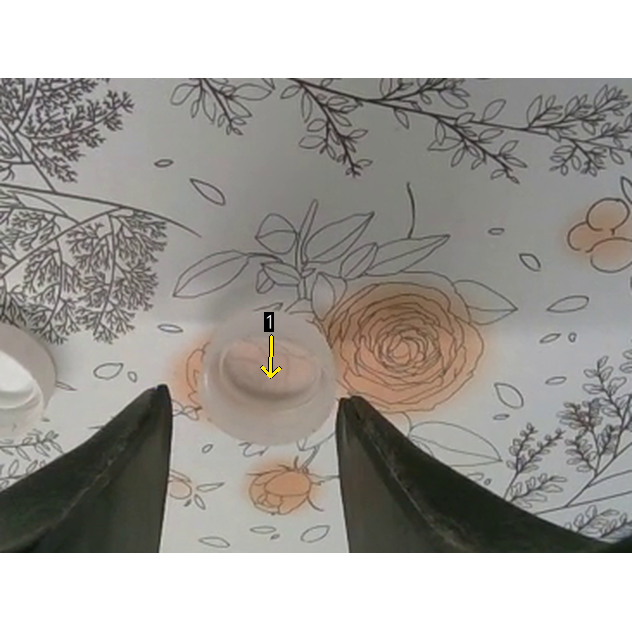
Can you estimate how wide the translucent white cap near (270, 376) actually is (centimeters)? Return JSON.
{"value_cm": 3.3}

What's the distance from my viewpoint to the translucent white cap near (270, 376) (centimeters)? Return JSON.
{"value_cm": 17.3}

